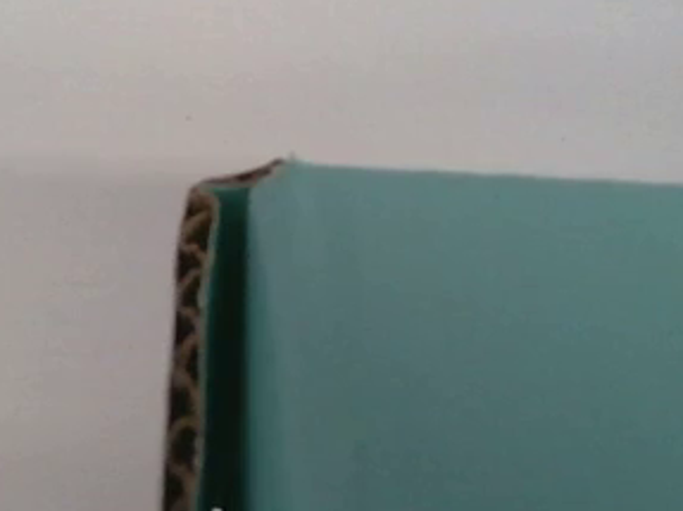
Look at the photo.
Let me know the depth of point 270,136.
Looks like 24.5 centimeters.
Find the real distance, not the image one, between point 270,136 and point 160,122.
They're about 2.8 centimeters apart.
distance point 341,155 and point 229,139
They're about 2.9 centimeters apart.
